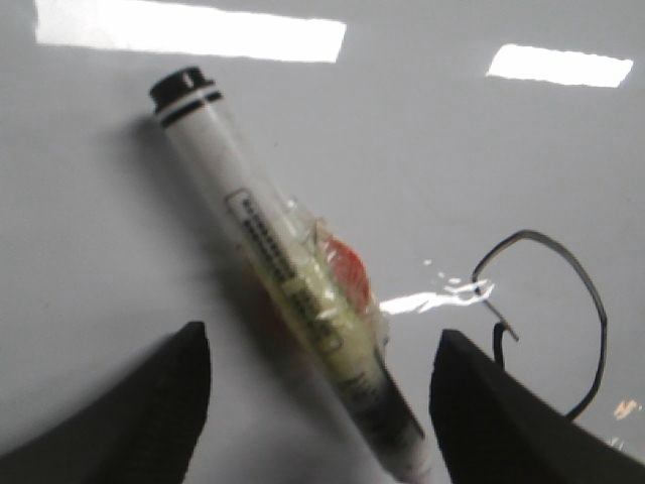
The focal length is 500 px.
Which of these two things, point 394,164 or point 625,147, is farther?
point 625,147

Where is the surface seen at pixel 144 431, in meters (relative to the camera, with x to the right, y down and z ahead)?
(-0.027, 0.031, 0.075)

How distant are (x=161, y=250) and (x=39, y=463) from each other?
6.5cm

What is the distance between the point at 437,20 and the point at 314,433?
0.447ft

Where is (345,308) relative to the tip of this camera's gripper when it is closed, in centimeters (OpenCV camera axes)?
(0.6, -1.2, 0.6)

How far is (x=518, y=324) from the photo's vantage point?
0.19 m

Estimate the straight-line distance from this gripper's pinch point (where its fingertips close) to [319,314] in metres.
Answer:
0.01

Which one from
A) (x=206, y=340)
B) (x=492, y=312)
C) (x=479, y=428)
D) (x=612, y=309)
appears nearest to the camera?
(x=479, y=428)

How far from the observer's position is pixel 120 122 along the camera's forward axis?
11.8cm

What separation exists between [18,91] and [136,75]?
0.03 meters

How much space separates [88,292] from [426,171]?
0.350 ft

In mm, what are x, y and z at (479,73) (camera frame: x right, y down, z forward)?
(55, -53, 177)

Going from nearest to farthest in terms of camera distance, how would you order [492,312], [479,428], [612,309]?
1. [479,428]
2. [492,312]
3. [612,309]

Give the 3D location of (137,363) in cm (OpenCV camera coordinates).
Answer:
(-4.5, 3.4, 12.0)

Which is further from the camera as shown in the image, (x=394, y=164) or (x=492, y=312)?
(x=492, y=312)

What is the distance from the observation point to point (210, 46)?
129mm

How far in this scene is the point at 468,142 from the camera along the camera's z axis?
174 mm

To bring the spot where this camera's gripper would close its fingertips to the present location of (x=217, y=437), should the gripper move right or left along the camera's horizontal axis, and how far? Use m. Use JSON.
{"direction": "left", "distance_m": 0.027}

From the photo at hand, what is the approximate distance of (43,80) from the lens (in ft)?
0.36

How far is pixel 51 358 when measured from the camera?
112 millimetres

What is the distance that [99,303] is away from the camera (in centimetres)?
11.6

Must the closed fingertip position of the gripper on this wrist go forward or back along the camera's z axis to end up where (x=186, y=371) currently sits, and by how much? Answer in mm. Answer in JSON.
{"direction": "back", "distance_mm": 21}

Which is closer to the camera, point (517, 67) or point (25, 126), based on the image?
point (25, 126)

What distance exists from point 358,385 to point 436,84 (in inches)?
4.01

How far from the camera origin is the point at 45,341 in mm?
111

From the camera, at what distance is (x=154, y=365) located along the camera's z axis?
3.56 inches

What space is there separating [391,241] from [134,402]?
97 mm
